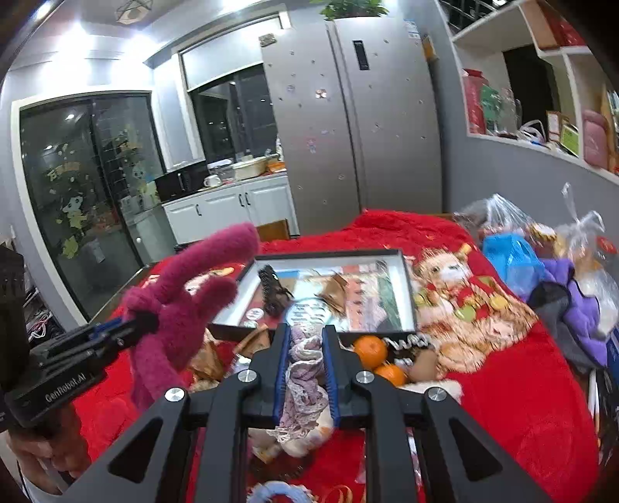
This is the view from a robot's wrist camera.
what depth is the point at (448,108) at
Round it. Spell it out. Eighty-four centimetres.
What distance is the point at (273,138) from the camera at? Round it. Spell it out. One hundred ninety-one centimetres.
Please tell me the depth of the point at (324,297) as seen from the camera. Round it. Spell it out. Thirty-eight centimetres.
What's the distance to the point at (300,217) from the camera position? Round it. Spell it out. One hundred thirty-nine centimetres.
